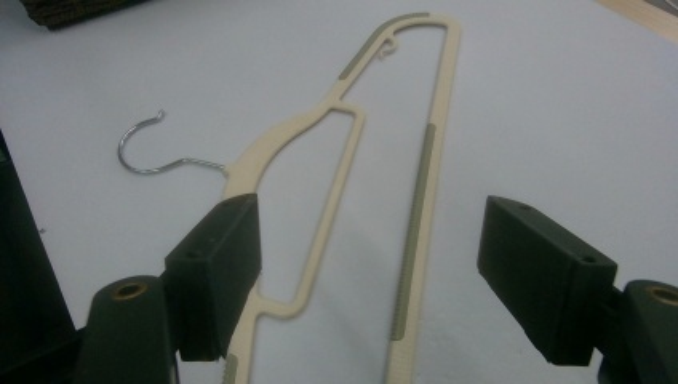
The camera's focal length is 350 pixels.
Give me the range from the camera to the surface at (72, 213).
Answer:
206 mm.
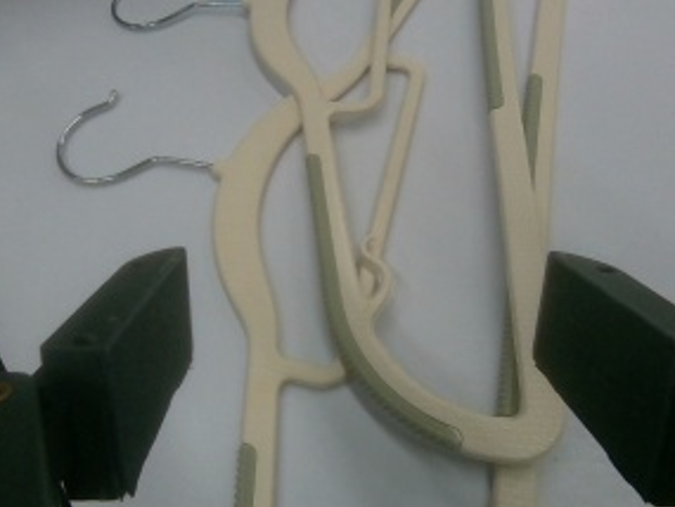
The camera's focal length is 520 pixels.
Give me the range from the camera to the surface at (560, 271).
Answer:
93 mm.
